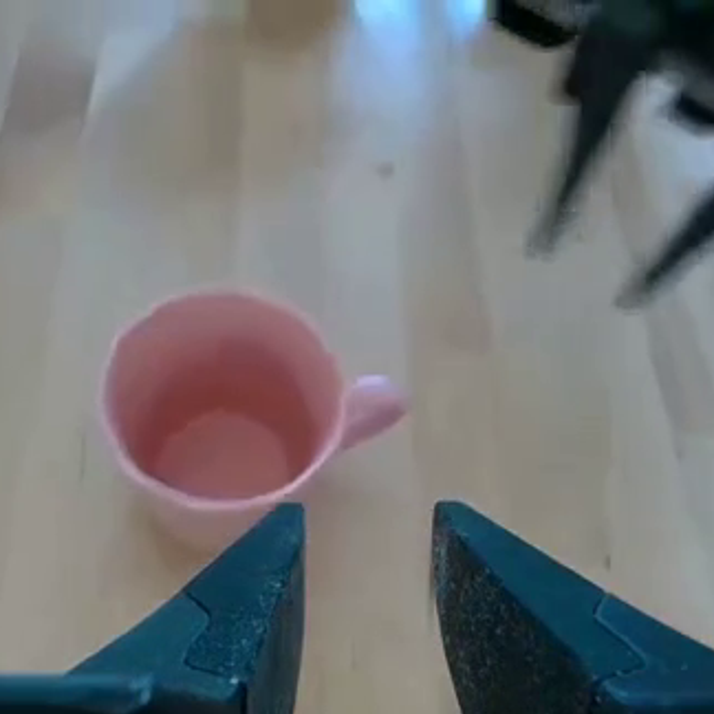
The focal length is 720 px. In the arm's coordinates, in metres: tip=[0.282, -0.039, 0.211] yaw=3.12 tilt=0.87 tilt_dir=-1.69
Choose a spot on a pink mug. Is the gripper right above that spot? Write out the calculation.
Pink mug: at (232, 406)
Where the gripper would land: (266, 705)
Error right in the image ≈ -0.021 m
Error up in the image ≈ 0.136 m
Image right, in the arm's axes = (cos(yaw), sin(yaw)) = (cos(3.12), sin(3.12)) = (-1.000, 0.022)
Image up, in the arm's axes = (-sin(yaw), cos(yaw)) = (-0.022, -1.000)
Move = error right * image right + error up * image up = -0.021 * (-1.000, 0.022) + 0.136 * (-0.022, -1.000) = (0.018, -0.136) m
Target = tip + move = (0.282, -0.039) + (0.018, -0.136) = (0.300, -0.175) m
Distance to move = sqrt(0.018^2 + (-0.136)^2) = 0.137 m
Lined up (within 0.02 m)? 0.137 >= 0.02, so no
